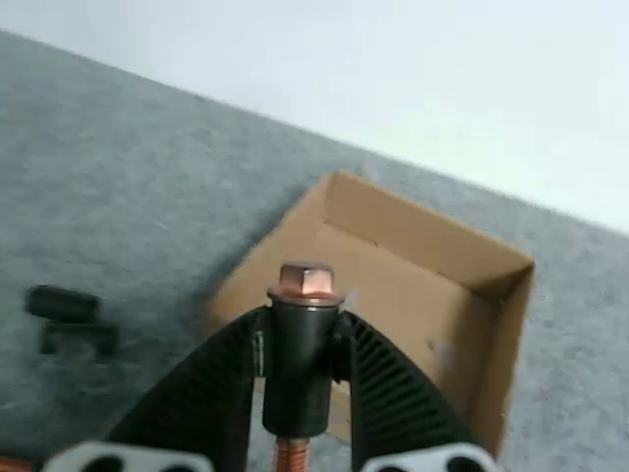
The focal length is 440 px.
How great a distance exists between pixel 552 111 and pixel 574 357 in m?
0.196

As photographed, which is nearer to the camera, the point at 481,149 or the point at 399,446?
the point at 399,446

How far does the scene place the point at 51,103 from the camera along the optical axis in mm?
407

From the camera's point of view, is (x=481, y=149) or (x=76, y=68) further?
(x=76, y=68)

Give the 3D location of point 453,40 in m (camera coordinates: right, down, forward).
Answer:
(0.102, -0.156, 0.355)

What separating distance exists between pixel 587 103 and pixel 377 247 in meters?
0.203

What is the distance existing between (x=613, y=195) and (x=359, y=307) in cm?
26.6

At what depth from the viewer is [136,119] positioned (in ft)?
1.352

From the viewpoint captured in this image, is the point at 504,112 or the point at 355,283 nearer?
the point at 355,283

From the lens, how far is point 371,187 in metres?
0.317

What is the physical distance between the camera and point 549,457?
0.256 metres

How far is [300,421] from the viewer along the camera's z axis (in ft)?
0.365

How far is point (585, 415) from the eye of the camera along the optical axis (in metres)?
0.280

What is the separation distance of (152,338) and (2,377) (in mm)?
76

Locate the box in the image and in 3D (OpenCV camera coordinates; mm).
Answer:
(463,265), at (100, 21, 321)

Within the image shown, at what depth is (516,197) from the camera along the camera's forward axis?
0.428 metres

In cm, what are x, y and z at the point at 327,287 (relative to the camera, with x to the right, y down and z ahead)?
(0.1, 1.3, 11.5)

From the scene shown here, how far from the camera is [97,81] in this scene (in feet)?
1.464
